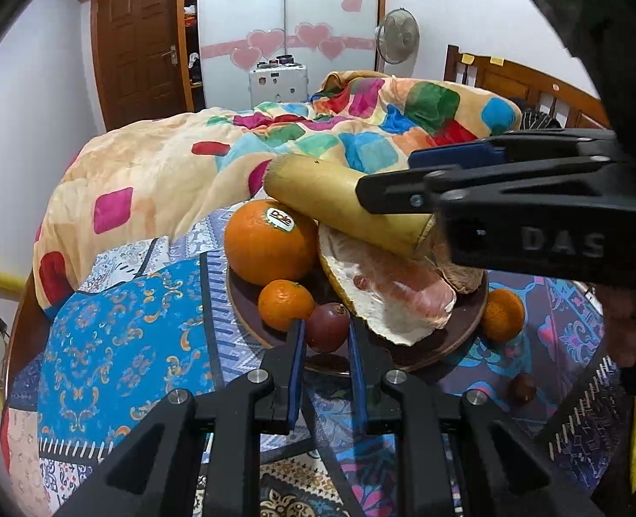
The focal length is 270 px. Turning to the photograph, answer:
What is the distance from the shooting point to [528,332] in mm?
148

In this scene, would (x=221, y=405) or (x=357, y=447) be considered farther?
(x=357, y=447)

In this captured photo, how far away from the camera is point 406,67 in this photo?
4.787 ft

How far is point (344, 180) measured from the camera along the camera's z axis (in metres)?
0.138

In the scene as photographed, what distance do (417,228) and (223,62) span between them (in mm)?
1957

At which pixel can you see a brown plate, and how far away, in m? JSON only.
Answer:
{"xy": [250, 321], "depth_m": 0.152}

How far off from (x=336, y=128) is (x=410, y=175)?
0.509 m

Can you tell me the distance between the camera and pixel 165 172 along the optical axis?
398 millimetres

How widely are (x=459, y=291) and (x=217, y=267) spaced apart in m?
0.187

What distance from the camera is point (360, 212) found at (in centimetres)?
13.1

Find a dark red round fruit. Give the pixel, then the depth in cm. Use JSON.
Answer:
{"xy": [327, 325], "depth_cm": 11.3}

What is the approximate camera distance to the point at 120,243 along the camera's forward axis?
0.340 metres

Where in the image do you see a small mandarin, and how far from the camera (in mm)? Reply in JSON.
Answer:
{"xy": [284, 304], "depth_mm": 141}

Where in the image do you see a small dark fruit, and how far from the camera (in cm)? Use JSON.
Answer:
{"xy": [523, 388], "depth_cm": 10.8}

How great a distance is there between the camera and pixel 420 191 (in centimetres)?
9.1

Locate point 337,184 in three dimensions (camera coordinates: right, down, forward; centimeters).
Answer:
(1.0, -4.0, 13.8)

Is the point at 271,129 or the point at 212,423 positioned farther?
the point at 271,129

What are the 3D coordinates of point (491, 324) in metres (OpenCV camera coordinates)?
(0.111, 0.043, 0.140)

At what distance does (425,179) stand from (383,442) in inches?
4.98

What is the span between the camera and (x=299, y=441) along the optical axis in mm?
115

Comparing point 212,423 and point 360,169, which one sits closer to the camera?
point 212,423
